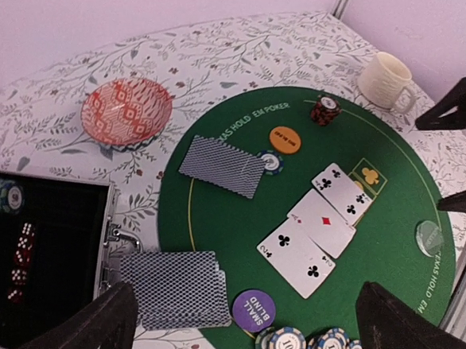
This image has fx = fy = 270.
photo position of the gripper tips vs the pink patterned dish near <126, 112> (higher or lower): lower
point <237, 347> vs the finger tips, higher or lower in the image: lower
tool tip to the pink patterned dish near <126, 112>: 33 cm
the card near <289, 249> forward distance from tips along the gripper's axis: 17 cm
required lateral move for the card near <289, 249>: right
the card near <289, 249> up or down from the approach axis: down
